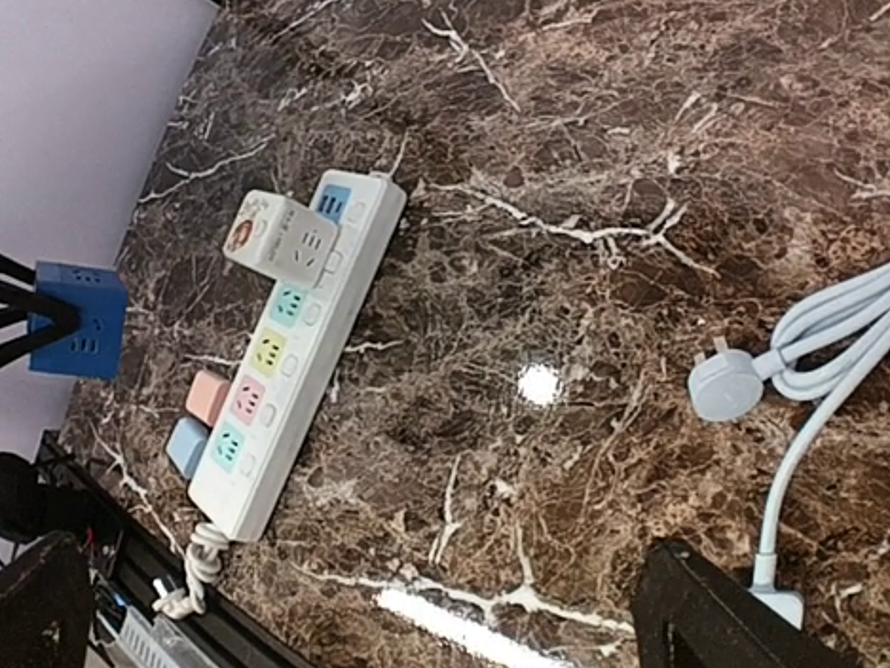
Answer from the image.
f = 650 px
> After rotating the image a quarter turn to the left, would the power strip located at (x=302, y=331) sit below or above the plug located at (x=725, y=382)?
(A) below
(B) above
A
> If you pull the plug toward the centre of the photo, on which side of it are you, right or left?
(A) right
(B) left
B
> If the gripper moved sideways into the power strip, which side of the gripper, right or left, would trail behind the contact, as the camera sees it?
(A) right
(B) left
A
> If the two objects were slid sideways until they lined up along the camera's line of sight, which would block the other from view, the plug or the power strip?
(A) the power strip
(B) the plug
B
